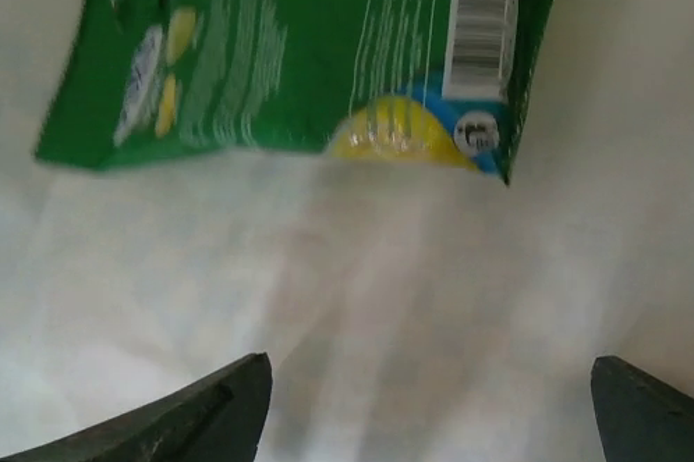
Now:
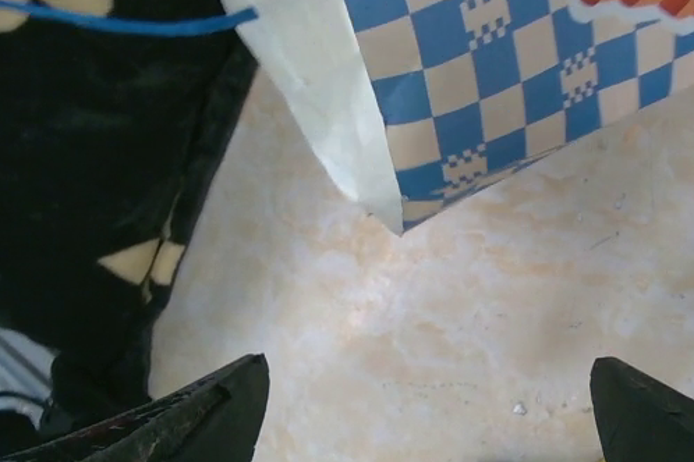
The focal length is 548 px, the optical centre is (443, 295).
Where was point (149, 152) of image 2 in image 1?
out of view
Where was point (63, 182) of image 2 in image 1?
out of view
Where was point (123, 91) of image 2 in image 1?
out of view
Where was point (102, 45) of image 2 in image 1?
out of view
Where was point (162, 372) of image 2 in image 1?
out of view
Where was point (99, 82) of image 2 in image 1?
out of view
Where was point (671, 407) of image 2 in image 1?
on the gripper
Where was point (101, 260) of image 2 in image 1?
out of view
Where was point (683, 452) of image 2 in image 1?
on the gripper
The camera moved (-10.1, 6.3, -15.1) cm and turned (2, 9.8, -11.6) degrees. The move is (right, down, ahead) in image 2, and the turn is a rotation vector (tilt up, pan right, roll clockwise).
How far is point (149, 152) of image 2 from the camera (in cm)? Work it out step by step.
In image 1: out of view, so can't triangulate
Depth ~ 38.5 cm
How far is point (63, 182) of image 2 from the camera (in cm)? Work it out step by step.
In image 1: out of view, so can't triangulate
Depth ~ 35.1 cm
